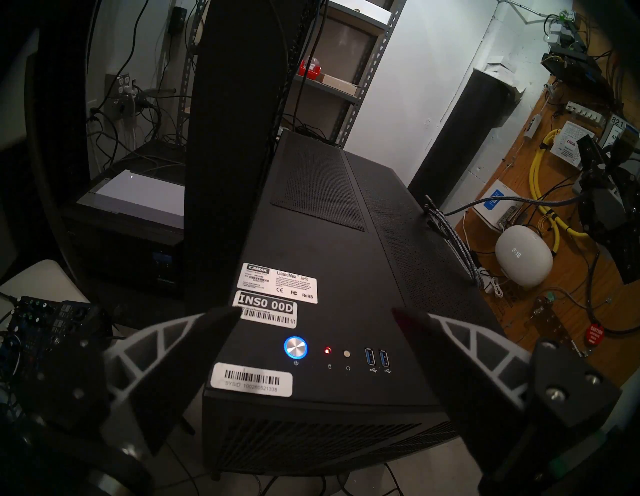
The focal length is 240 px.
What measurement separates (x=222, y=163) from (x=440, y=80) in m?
1.673

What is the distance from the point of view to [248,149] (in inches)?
16.66

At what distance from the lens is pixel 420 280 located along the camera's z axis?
0.303m

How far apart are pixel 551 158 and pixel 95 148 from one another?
6.680ft

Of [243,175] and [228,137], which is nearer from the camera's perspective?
[228,137]

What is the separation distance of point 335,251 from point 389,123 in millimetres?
1633

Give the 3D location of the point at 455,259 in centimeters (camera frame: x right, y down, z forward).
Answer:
(22.8, 2.1, 39.0)

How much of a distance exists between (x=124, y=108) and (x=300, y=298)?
1.346m

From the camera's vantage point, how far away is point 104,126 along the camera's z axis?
87.1 centimetres

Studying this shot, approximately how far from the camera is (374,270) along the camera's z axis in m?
0.284

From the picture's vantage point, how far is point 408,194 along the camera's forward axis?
55.8cm

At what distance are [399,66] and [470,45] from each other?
1.679 ft

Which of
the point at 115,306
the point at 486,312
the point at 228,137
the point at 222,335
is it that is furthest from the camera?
the point at 115,306

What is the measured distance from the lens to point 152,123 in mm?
1231

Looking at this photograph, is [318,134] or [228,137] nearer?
[228,137]

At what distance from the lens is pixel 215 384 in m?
0.136

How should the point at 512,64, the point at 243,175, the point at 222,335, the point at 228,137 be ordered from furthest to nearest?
the point at 512,64
the point at 243,175
the point at 228,137
the point at 222,335

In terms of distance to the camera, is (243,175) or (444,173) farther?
(444,173)

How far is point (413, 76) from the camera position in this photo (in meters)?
1.415

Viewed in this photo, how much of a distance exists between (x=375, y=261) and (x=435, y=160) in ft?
5.106

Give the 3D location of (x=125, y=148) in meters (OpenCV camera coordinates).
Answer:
(-0.947, -0.482, 1.045)

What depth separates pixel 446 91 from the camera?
57.65 inches

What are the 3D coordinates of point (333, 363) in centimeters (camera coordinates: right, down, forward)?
(1.1, 8.7, 17.5)
